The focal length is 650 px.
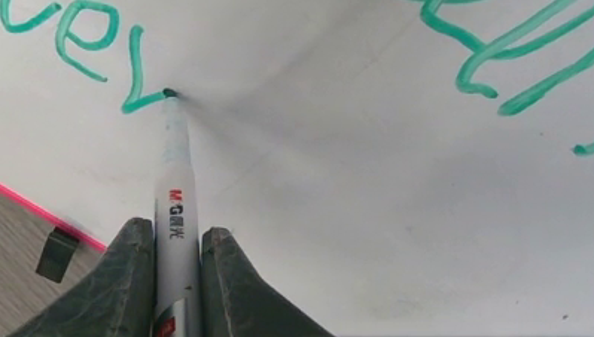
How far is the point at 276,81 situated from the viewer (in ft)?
0.547

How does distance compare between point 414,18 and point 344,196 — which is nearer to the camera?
point 414,18

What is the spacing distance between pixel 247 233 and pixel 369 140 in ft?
0.240

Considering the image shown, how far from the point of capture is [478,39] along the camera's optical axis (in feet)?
0.456

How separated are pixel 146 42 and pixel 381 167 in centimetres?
7.2

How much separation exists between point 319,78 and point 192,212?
4.6cm

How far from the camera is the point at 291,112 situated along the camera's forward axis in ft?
0.571

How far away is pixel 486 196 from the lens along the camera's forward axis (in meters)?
0.174

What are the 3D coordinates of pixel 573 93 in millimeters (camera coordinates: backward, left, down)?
(-142, -56, -15)

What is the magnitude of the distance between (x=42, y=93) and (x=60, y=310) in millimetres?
135

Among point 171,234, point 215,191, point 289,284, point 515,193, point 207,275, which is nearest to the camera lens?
point 207,275

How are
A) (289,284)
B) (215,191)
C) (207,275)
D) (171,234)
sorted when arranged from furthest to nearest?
1. (289,284)
2. (215,191)
3. (171,234)
4. (207,275)

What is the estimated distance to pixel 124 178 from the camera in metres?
0.229

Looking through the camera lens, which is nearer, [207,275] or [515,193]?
[207,275]

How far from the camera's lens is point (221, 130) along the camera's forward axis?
0.190m

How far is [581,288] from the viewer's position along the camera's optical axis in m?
0.190

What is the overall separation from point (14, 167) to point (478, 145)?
185 millimetres

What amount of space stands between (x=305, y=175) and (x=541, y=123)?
67 mm

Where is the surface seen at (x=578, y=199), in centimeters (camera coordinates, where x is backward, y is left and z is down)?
(-16.4, -6.5, 0.7)

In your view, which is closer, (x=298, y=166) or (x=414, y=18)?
(x=414, y=18)

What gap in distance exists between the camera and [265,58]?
162mm

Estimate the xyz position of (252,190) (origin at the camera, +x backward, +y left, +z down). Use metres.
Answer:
(-0.207, 0.015, 0.007)

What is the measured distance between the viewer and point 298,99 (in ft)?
0.555
